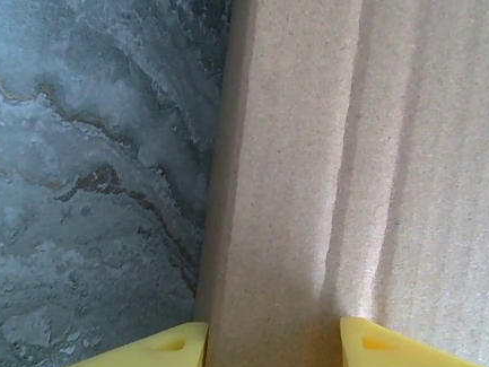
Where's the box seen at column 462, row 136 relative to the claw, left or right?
right
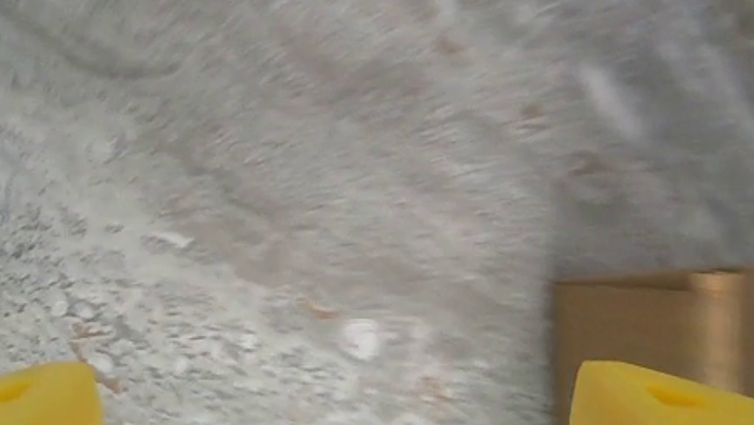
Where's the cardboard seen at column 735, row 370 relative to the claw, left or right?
right
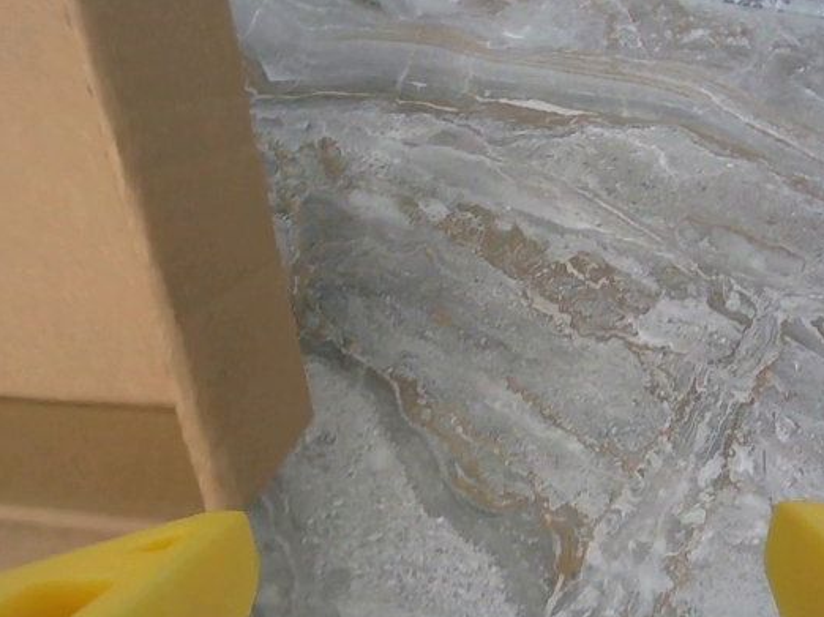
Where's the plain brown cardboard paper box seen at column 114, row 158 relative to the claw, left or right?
left
